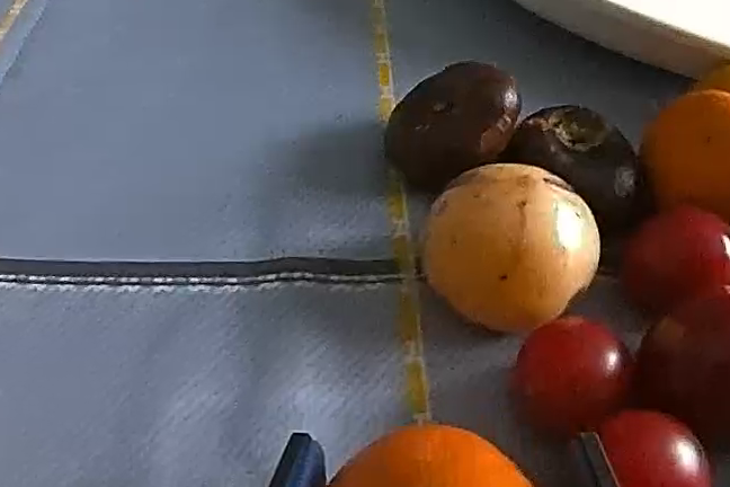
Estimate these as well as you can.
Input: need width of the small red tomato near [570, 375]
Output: 27 mm wide.
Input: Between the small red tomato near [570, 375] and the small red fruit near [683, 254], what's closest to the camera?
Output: Going with the small red tomato.
